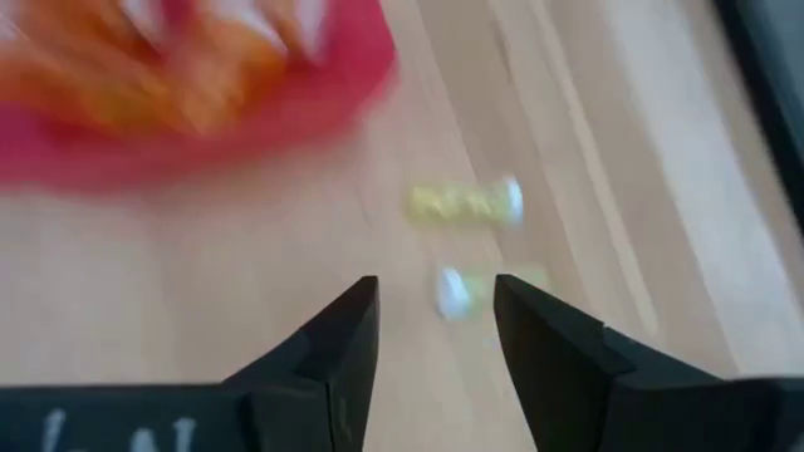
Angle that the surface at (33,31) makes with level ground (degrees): 34
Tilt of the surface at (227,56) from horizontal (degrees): 6
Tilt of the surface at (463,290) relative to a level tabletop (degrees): 0
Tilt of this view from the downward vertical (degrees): 15
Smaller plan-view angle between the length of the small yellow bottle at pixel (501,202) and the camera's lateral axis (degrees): 8
